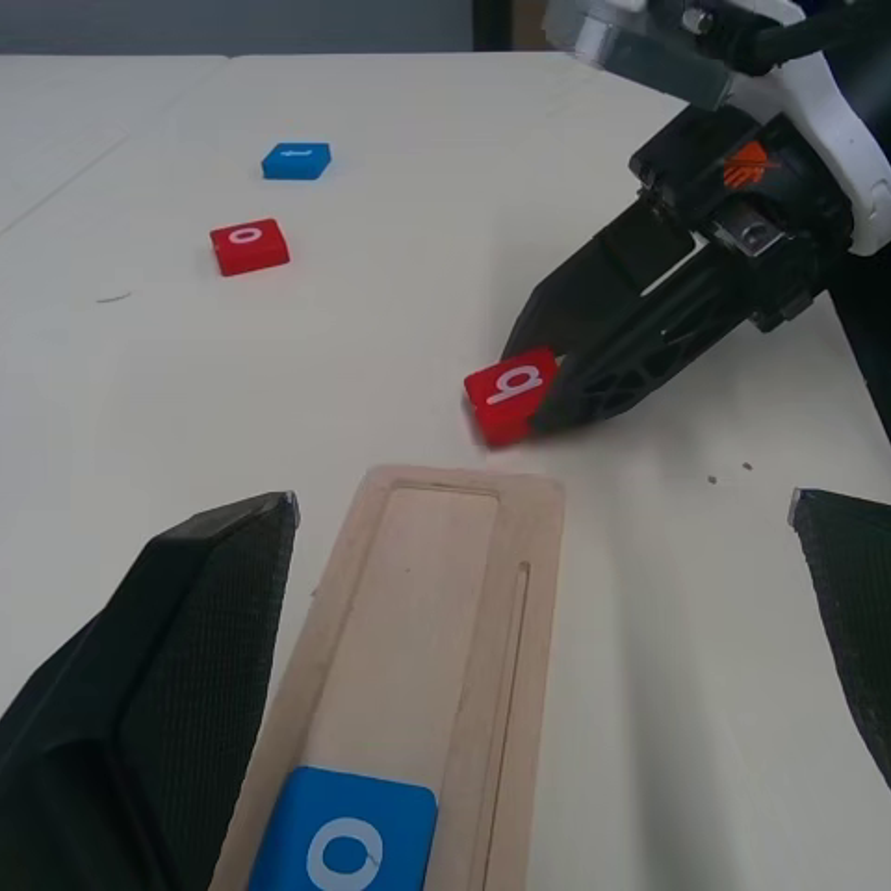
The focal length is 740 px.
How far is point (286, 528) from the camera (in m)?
0.10
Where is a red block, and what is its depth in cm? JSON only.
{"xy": [253, 245], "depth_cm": 32.4}
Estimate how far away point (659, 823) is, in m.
0.16
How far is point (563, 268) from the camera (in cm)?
24.7
